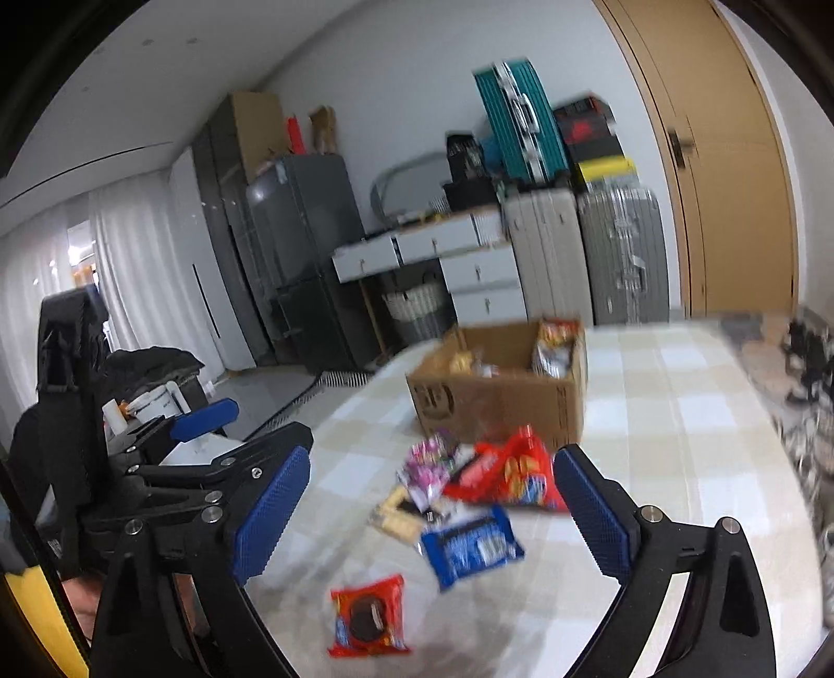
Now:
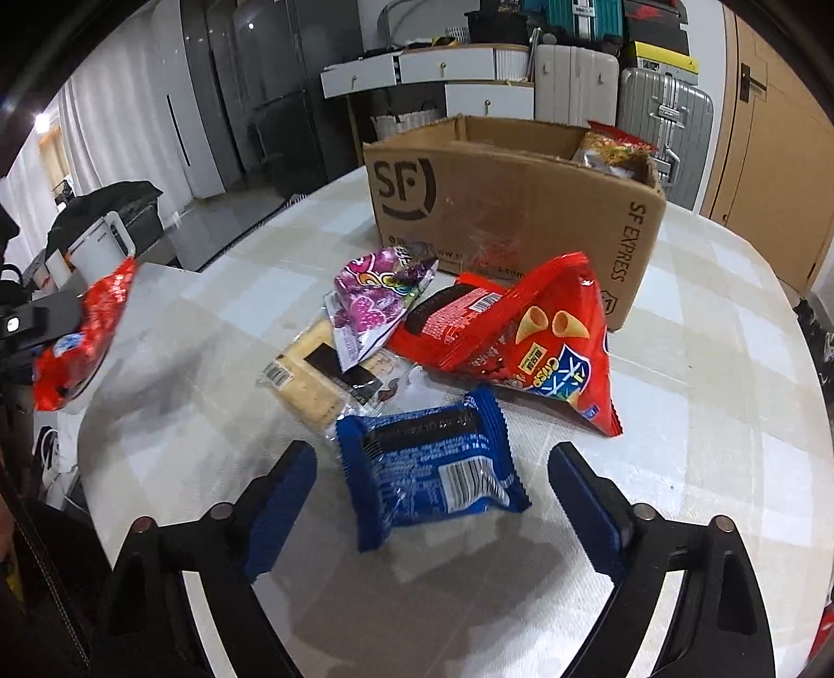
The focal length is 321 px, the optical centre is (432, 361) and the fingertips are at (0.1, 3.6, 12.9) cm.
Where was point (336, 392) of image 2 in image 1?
[418, 522]
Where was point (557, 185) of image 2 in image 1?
[517, 390]
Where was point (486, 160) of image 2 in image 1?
[478, 383]
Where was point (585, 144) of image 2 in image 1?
[540, 334]
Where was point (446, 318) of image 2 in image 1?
[471, 475]
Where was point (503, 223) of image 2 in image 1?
[494, 414]
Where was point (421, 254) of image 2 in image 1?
[452, 440]
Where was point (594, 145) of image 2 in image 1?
[544, 336]
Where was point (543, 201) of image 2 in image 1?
[512, 399]
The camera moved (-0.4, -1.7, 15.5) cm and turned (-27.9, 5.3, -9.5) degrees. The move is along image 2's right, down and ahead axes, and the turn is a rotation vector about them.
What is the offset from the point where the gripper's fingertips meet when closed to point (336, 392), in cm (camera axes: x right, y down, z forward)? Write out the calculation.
Same point in image 1: (418, 522)
Lens distortion: small
With the camera's turn undone = (418, 522) rotated by (27.9, -5.3, 9.5) degrees = (379, 349)
Parallax in x = 379 − 336 = 43 px
Pixels from centre = 379 − 432 = -53 px
Depth = (focal length × move right − pixels from centre × move ahead) / parallax = (321 × (-0.4) − (-53) × 15.5) / 43 = (-128.4 − (-821.5)) / 43 = 693.1 / 43 = 16.1 cm
Right of the camera ≈ -5.0 cm
Down from the camera ≈ 1.6 cm
From the fingertips = (right, down, depth) − fingertips = (-5.0, 1.6, 16.1) − (0.1, 3.6, 12.9) = (-5.1, -2.0, 3.2) cm
Between the fingers? no
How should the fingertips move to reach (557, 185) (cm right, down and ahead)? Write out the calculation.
Same point in image 1: (517, 390)
Lens distortion: too large to triangulate
Depth ≈ 14.6 cm
Right of the camera ≈ 6.8 cm
Down from the camera ≈ -9.6 cm
From the fingertips = (right, down, depth) − fingertips = (6.8, -9.6, 14.6) − (0.1, 3.6, 12.9) = (6.7, -13.2, 1.7) cm
Between the fingers? no
